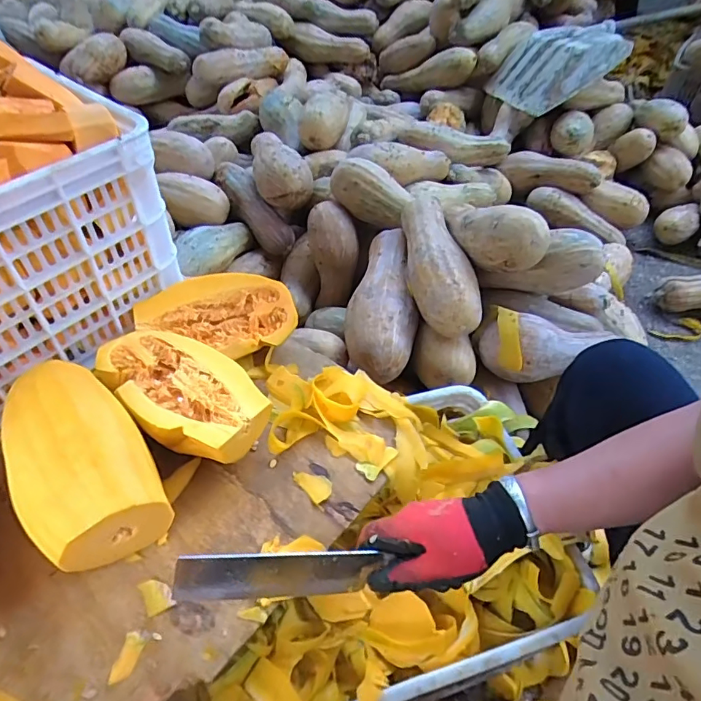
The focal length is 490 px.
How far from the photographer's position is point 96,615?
48.8cm

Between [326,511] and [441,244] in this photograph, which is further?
[441,244]

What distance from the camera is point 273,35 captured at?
4.689ft

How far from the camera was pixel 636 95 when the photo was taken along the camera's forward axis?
1383 millimetres

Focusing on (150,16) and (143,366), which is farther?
(150,16)

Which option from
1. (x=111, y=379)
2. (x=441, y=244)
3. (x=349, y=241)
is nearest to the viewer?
(x=111, y=379)

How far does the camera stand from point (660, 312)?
48.01 inches

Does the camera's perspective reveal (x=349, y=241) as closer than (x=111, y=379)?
No

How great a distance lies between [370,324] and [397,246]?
0.712 feet

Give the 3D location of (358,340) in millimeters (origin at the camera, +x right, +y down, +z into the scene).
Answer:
(14, -17, 859)

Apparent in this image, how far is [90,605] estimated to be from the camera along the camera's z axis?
49.4 centimetres

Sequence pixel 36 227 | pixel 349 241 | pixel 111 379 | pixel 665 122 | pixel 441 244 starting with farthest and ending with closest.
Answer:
pixel 665 122 → pixel 349 241 → pixel 441 244 → pixel 111 379 → pixel 36 227

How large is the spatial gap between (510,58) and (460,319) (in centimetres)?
118.7

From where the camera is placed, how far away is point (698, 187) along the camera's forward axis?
4.717ft

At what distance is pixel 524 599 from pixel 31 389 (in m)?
0.607

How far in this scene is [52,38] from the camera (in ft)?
4.763

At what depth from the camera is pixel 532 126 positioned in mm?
1488

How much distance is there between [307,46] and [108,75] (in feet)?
2.000

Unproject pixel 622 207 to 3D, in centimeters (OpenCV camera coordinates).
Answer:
(76.1, -40.1, 135.5)

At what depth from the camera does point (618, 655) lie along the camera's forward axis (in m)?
0.284

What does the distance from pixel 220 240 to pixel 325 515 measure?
71.7 cm

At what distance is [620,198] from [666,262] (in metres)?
0.227

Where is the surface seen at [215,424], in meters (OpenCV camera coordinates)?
(-0.151, 0.083, 0.543)
